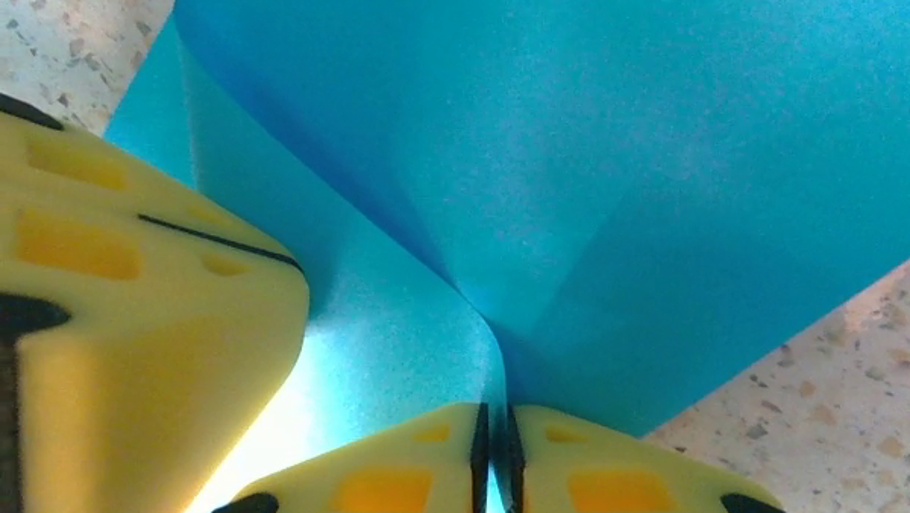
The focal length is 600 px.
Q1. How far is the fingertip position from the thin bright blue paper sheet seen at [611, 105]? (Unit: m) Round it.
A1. ~0.05 meters.

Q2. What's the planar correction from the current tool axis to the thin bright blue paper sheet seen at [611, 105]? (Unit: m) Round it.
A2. Right 0.01 meters, then up 0.05 meters.

